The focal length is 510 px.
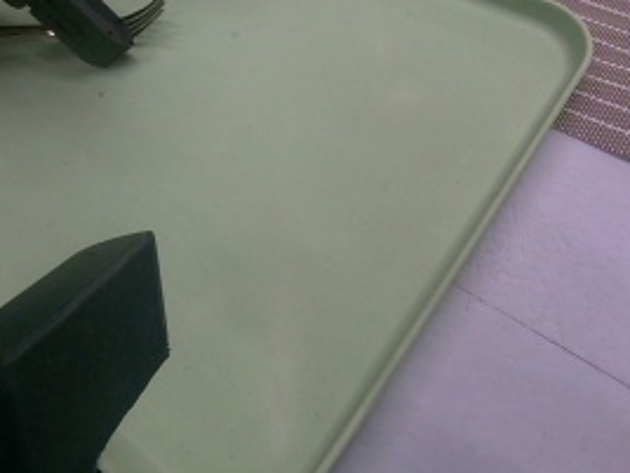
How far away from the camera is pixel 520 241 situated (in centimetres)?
19.3

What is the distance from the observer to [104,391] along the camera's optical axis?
0.241 ft

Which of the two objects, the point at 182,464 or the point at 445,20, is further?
the point at 445,20

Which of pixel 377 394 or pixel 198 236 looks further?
pixel 198 236

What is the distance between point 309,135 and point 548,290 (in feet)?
0.396

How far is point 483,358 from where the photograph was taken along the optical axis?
0.175 meters

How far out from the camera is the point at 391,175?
21.3 cm

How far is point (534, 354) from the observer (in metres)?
0.173

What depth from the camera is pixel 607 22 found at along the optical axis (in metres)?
0.241

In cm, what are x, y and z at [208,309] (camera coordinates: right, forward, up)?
(-3.9, 19.8, -2.7)

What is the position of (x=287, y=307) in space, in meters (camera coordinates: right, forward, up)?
(-0.009, 0.193, -0.026)

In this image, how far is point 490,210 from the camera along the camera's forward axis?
0.190 m

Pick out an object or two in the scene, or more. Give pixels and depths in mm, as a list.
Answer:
- fork [139, 15]: 284 mm
- tray [342, 172]: 218 mm

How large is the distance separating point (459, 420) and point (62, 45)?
274 millimetres

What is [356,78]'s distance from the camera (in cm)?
24.3

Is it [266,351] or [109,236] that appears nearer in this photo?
[266,351]

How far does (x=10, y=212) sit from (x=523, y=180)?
0.220 m
